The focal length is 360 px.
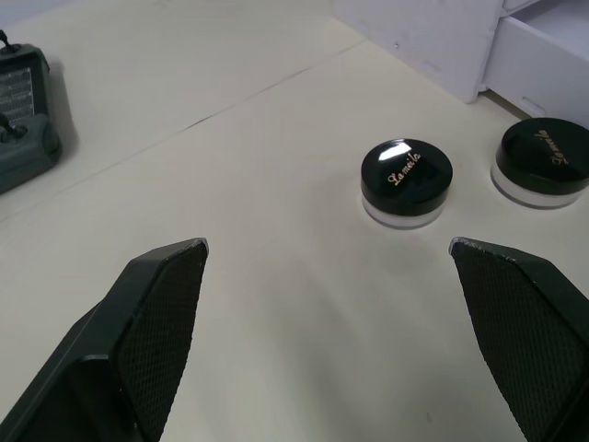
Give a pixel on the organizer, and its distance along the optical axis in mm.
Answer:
[538, 69], 224 mm

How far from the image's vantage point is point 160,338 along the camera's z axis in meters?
0.069

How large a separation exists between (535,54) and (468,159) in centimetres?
7.3

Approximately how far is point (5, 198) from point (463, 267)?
14.33 inches

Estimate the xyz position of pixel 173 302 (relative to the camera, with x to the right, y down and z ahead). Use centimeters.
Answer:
(-2.5, 1.7, 7.5)

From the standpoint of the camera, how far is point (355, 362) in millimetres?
173

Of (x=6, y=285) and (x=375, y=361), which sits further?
(x=6, y=285)

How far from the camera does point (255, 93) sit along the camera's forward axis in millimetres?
331

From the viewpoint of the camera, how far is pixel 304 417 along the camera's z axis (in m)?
0.163

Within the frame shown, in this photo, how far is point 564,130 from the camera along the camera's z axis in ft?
0.693

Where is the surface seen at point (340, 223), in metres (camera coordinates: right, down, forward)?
(0.029, 0.002, 0.229)

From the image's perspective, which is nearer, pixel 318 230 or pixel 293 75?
pixel 318 230

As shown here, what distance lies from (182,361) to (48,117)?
0.325 meters

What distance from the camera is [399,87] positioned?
0.301m

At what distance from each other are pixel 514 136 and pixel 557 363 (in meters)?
0.192

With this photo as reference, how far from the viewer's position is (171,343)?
0.241 ft

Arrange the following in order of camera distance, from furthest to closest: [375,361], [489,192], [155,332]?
[489,192]
[375,361]
[155,332]

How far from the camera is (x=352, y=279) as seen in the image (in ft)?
0.672
